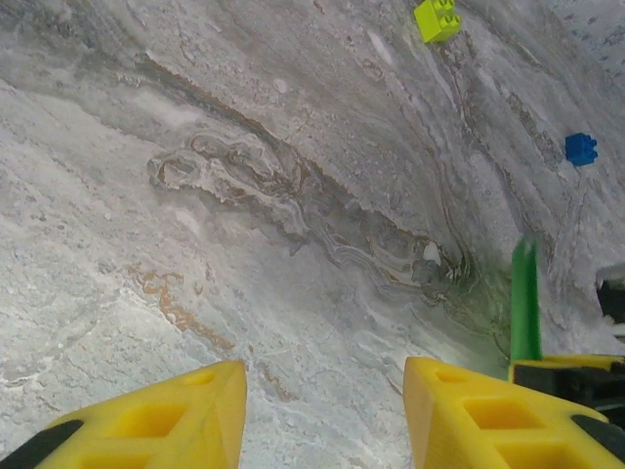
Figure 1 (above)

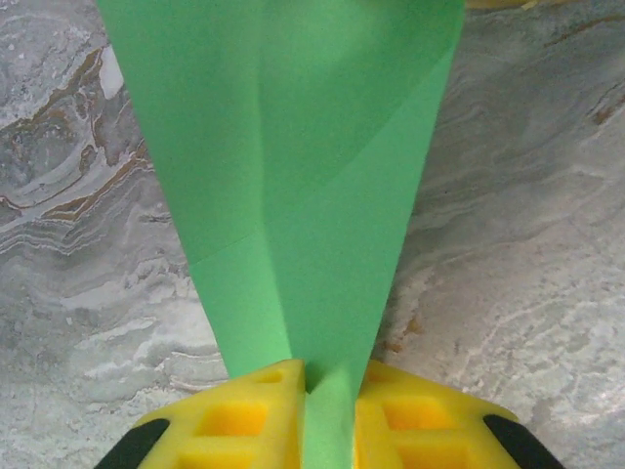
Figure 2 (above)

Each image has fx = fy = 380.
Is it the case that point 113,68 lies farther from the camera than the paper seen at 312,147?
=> Yes.
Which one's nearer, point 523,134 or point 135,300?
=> Point 523,134.
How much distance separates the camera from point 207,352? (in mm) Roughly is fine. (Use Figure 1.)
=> 211 millimeters.
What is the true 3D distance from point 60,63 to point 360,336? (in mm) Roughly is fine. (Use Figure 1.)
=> 239 millimeters.
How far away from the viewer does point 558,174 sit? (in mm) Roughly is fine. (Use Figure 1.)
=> 468 millimeters.
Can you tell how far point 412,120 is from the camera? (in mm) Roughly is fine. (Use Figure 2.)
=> 97 millimeters.
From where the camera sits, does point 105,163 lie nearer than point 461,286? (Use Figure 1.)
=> Yes.
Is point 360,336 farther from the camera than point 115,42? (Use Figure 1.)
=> Yes.
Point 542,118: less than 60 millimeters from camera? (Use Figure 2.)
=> No.
